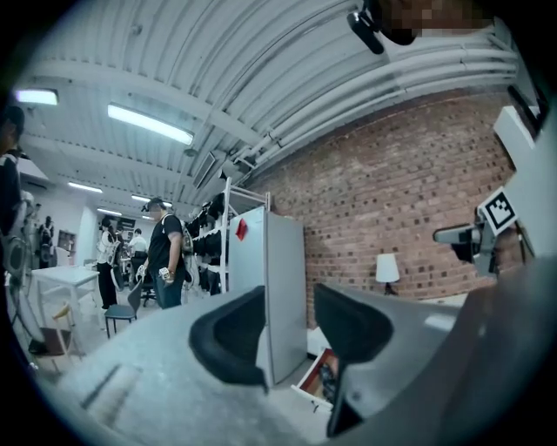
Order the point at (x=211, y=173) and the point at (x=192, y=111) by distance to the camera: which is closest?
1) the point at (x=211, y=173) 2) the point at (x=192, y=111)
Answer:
2
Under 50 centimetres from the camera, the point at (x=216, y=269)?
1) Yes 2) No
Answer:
2
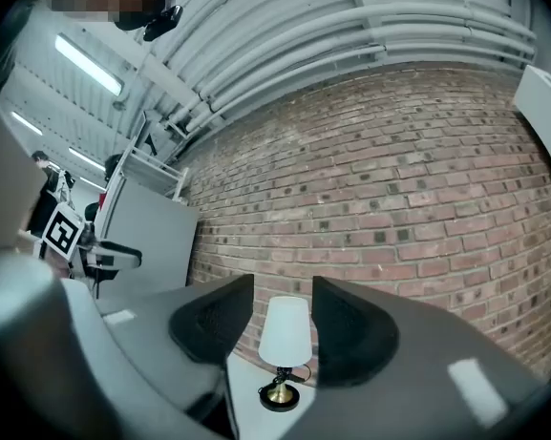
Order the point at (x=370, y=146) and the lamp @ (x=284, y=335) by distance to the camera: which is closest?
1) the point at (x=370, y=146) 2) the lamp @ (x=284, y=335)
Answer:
2
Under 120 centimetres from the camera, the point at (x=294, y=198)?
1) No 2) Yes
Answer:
2
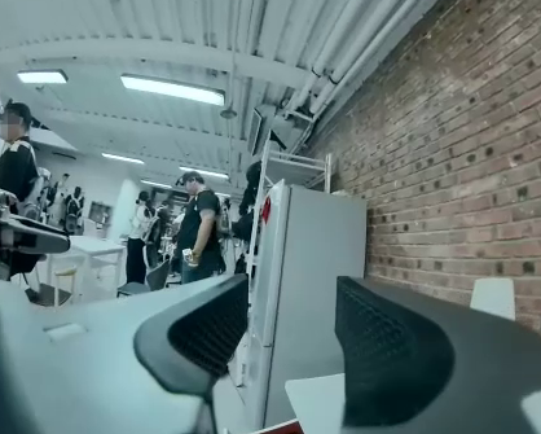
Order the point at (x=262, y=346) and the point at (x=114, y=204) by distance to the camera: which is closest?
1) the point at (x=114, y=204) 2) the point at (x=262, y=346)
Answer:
2
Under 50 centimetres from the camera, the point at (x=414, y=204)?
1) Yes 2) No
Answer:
2
